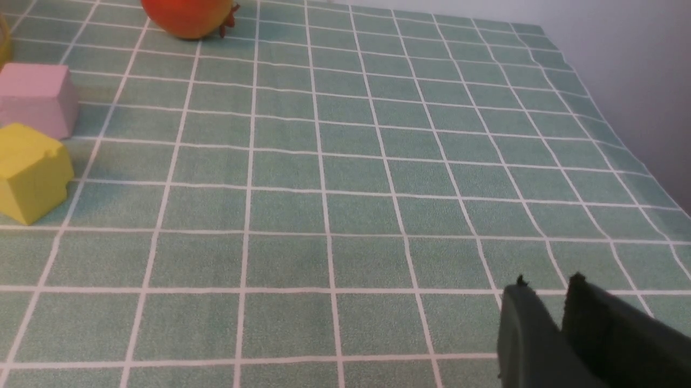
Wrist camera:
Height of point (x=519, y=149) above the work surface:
0.0 centimeters
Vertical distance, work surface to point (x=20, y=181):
3.0 centimeters
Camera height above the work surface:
21.9 centimeters
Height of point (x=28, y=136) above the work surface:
3.5 centimeters
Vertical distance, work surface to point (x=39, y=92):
3.4 centimeters
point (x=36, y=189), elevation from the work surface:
2.0 centimeters
